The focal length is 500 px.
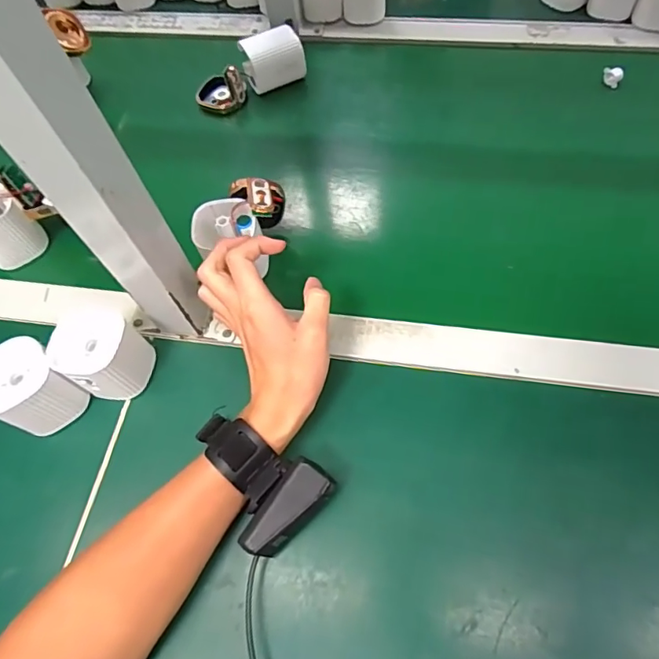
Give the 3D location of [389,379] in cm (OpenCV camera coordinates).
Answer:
(5.0, 4.1, 41.9)

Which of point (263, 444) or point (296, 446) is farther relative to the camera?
point (296, 446)

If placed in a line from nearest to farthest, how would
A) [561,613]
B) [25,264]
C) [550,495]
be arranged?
1. [561,613]
2. [550,495]
3. [25,264]

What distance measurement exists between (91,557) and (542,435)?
1.058 ft

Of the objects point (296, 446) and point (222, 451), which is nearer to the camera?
point (222, 451)

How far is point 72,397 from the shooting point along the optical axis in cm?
42.0

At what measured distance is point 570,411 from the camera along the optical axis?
39.2cm

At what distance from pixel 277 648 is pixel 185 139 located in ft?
2.214

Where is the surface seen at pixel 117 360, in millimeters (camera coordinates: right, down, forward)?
(-160, 22, 391)

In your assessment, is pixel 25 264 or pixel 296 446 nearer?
pixel 296 446

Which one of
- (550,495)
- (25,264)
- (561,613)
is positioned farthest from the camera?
(25,264)

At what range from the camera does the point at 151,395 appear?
1.503ft

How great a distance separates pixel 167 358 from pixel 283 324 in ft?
0.499

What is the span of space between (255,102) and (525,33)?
36.0 centimetres

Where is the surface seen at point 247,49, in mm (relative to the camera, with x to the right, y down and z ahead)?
(-94, -322, 564)

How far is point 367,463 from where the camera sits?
395 millimetres

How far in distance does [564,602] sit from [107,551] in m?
0.296

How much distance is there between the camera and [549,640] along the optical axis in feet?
1.090

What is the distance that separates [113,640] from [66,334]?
209mm

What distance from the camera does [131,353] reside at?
0.407 meters

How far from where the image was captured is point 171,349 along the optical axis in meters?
0.460

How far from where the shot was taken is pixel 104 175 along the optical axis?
0.289m

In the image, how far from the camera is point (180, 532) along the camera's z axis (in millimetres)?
334
